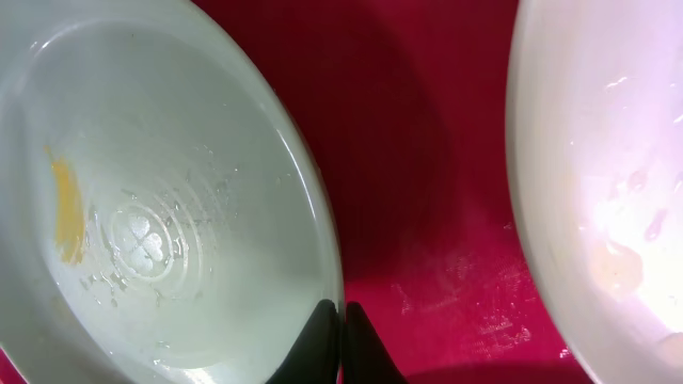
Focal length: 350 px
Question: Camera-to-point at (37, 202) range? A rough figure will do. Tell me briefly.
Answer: The depth is 16 centimetres.

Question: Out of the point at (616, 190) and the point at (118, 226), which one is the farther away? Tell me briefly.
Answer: The point at (118, 226) is deeper.

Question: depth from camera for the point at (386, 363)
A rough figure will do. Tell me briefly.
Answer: Around 6 centimetres.

